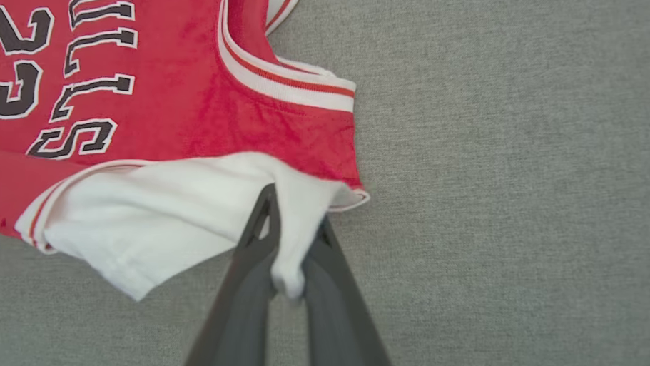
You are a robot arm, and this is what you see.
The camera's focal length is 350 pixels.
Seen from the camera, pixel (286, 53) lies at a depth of 7.9 inches.
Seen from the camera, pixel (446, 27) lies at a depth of 7.9 inches.
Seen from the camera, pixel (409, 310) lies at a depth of 7.2 inches.
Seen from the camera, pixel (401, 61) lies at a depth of 7.8 inches.
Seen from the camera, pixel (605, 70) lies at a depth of 7.7 inches.
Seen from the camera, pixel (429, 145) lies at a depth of 7.5 inches.
